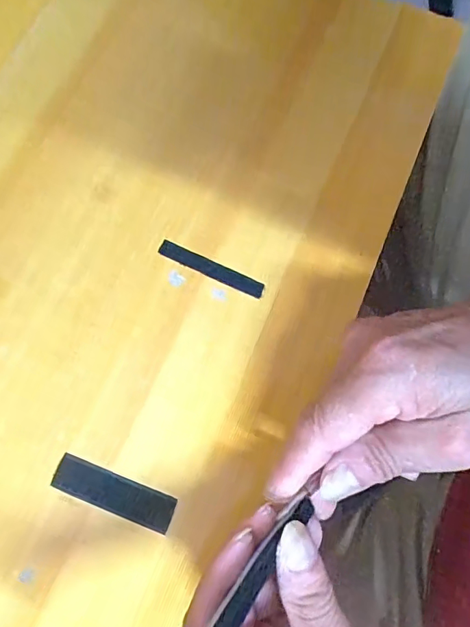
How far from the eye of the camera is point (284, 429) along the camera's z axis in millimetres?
270

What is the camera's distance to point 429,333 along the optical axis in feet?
0.644

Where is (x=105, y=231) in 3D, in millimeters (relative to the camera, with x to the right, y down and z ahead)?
(-85, -53, 301)

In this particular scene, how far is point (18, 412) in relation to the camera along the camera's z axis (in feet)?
0.887

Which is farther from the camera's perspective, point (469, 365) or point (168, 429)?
point (168, 429)

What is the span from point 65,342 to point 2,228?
0.088m

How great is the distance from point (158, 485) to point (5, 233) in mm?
186

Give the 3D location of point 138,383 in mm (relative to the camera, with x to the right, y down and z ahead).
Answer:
(-58, 42, 278)

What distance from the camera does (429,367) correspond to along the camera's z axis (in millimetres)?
181

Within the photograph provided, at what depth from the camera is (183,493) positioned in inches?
10.27

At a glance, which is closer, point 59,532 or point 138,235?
point 59,532

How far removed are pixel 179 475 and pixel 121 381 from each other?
6.4 centimetres

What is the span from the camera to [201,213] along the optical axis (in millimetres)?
306

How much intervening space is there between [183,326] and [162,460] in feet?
0.264

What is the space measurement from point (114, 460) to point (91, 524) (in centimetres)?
3.5

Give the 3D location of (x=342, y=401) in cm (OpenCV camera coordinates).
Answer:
(4.4, 3.6, 18.8)

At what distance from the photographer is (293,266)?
0.981 feet

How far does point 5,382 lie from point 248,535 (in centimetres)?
16.9

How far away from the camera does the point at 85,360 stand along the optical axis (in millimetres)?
280

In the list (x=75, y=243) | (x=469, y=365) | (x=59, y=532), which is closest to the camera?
(x=469, y=365)

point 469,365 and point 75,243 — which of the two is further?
point 75,243

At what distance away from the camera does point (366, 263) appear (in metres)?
0.300

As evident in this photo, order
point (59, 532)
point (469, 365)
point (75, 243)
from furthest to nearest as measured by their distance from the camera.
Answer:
point (75, 243) > point (59, 532) > point (469, 365)
